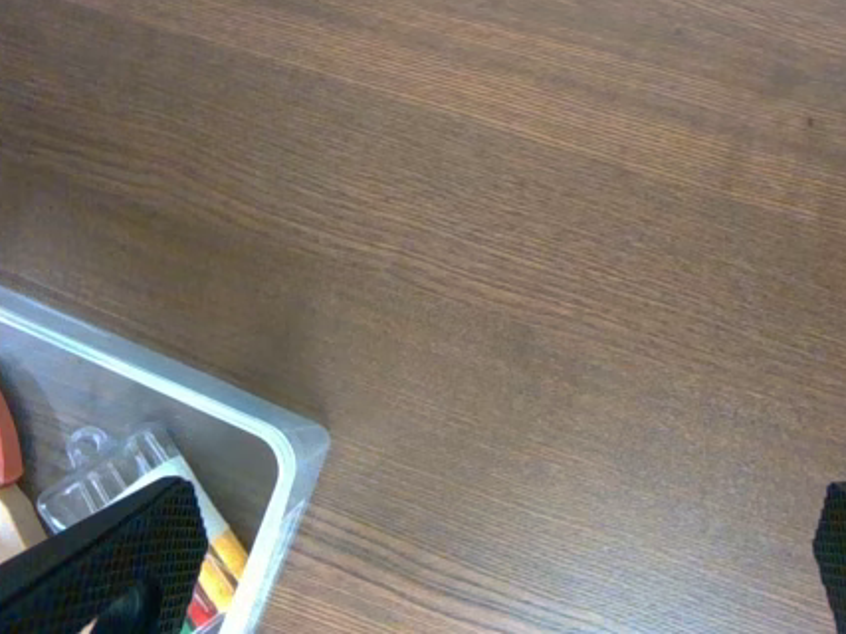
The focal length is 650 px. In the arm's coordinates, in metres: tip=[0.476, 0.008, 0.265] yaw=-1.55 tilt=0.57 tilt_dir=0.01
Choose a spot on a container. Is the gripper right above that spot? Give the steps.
Container: pixel (80, 377)
Going straight down, the gripper lands at: (503, 403)
Gap right in the picture ~ -0.247 m
Gap up in the picture ~ 0.013 m
Picture right, in the arm's axes = (cos(yaw), sin(yaw)) = (cos(-1.55), sin(-1.55)) = (0.021, -1.000)
Picture up, in the arm's axes = (-sin(yaw), cos(yaw)) = (1.000, 0.021)
Move = gap right * picture right + gap up * picture up = -0.247 * (0.021, -1.000) + 0.013 * (1.000, 0.021) = (0.008, 0.247) m
New position = tip + move = (0.476, 0.008) + (0.008, 0.247) = (0.484, 0.255) m
Length of the move = sqrt(0.008**2 + 0.247**2) = 0.247 m
Lined up (within 0.02 m)? 0.247 >= 0.02, so no
